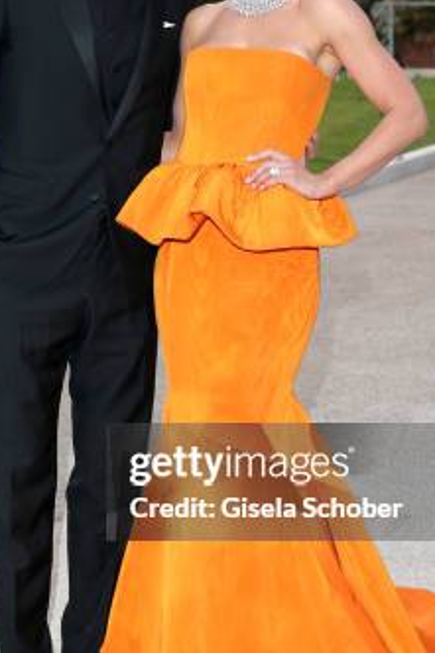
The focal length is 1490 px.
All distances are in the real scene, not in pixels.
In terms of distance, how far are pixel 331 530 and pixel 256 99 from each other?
104cm

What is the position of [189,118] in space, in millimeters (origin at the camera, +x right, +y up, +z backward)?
(-64, 486, -3475)

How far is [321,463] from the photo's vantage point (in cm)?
360

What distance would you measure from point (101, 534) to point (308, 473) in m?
0.57

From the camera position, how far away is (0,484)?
359 cm

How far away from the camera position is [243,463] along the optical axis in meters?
3.53

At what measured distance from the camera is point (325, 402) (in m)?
7.23

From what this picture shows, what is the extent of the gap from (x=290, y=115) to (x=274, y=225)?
0.90 feet

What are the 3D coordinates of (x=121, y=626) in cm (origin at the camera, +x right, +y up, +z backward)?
(-23, -73, -362)

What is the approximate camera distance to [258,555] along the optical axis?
3.47 metres

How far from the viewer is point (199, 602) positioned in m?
3.41

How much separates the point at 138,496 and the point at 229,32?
3.80 feet

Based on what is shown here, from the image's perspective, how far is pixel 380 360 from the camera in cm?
807

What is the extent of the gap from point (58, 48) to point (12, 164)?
0.30 m

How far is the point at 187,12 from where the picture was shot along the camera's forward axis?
12.0ft

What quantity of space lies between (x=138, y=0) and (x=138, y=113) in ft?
0.87

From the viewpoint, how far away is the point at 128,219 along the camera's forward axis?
3435 mm

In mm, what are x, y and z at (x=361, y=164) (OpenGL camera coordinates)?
(330, 373, -3418)
